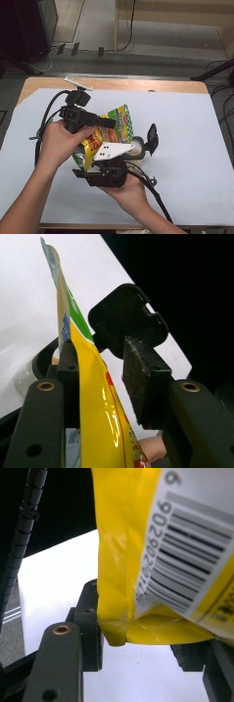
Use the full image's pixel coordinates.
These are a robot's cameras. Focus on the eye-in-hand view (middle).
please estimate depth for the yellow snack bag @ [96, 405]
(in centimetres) Estimated at 8.0 centimetres.
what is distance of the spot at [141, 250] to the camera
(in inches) The depth is 35.3 inches.
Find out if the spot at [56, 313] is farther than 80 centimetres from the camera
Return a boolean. false
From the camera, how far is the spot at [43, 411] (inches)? Approximately 2.3 inches.
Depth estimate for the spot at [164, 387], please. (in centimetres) Estimated at 8.3 centimetres.
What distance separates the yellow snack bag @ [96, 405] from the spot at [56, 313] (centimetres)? Estimated: 27.8 centimetres.
